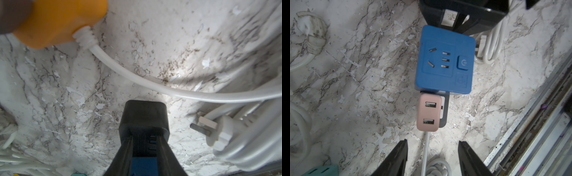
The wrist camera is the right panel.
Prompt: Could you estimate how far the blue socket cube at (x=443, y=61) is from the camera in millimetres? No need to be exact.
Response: 95 mm.

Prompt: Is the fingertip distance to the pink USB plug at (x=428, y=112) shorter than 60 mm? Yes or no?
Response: Yes.

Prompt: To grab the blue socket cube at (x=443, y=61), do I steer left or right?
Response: Right.

